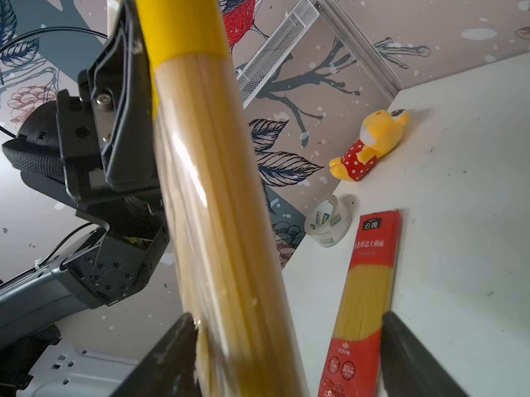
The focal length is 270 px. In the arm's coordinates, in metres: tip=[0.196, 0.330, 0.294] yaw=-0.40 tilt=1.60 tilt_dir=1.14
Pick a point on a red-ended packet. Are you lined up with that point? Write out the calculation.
Red-ended packet: pixel (352, 363)
Going straight down, the gripper lands: below the image
Offset right in the image ≈ -0.131 m
Offset up in the image ≈ 0.162 m
Image right, in the arm's axes = (cos(yaw), sin(yaw)) = (cos(-0.40), sin(-0.40)) = (0.921, -0.389)
Image up, in the arm's axes = (-sin(yaw), cos(yaw)) = (0.389, 0.921)
Move = offset right * image right + offset up * image up = -0.131 * (0.921, -0.389) + 0.162 * (0.389, 0.921) = (-0.058, 0.200) m
Target = tip + move = (0.196, 0.330) + (-0.058, 0.200) = (0.138, 0.530) m
Length of the move = sqrt((-0.058)^2 + 0.200^2) = 0.208 m
Lined up (within 0.02 m)? 0.208 >= 0.02, so no
